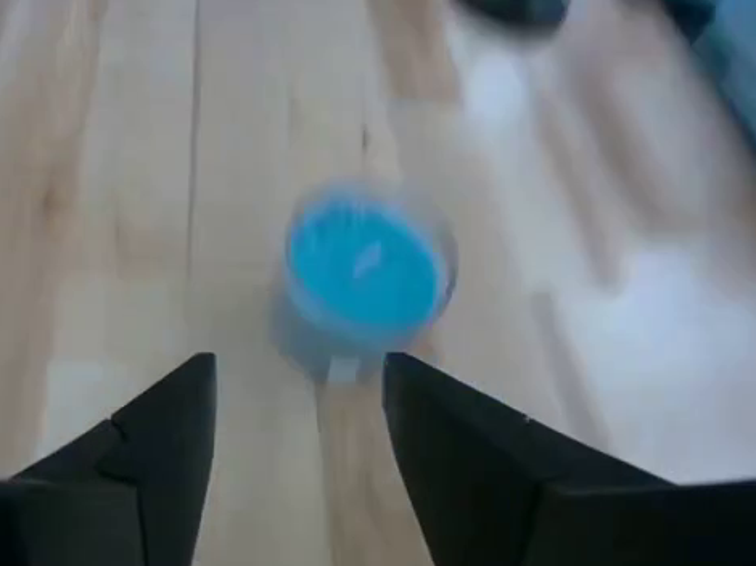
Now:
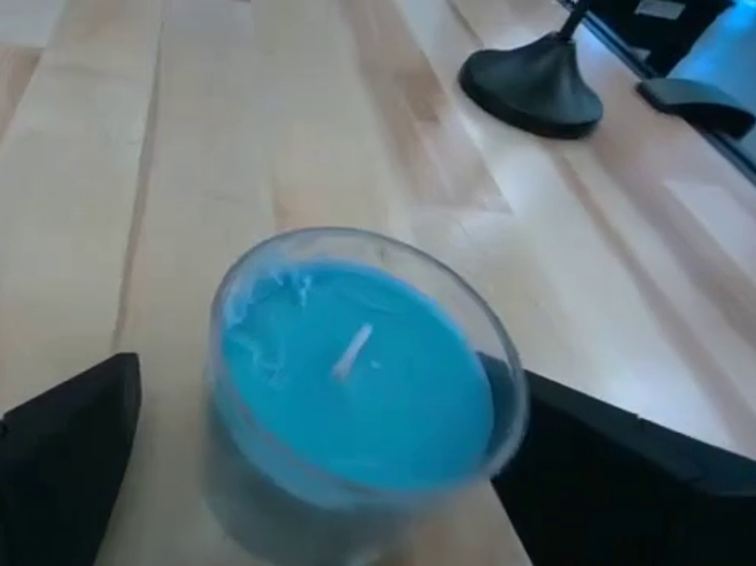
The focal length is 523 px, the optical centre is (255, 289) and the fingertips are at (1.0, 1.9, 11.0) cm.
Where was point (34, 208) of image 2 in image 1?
[127, 121]
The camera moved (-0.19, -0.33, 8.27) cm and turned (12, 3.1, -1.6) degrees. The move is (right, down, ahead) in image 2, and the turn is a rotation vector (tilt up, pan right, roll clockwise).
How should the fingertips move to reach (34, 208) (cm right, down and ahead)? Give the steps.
In image 1: (127, 121)
Lens distortion: small
With the camera's turn undone = (127, 121) rotated by (-12, -3.1, 1.6) degrees = (106, 231)
Shift in x = 106 - 34 = 72 px
Pixels from centre = 106 - 255 = -149 px
Depth = (focal length · move right - pixels from centre · move ahead) / shift = (523 · (-0.19) - (-149) · 8.27) / 72 = (-99.37 - (-1232.23)) / 72 = 1132.86 / 72 = 15.7 cm
Right of the camera = (x - centre x) · depth / focal length = (34 - 255) · 15.7 / 523 = -6.6 cm
Down from the camera = (y - centre y) · depth / focal length = (208 - 289) · 15.7 / 523 = -2.4 cm
From the fingertips = (right, down, depth) - fingertips = (-6.6, -2.4, 15.7) - (1.0, 1.9, 11.0) = (-7.6, -4.3, 4.7) cm
Between the fingers? no
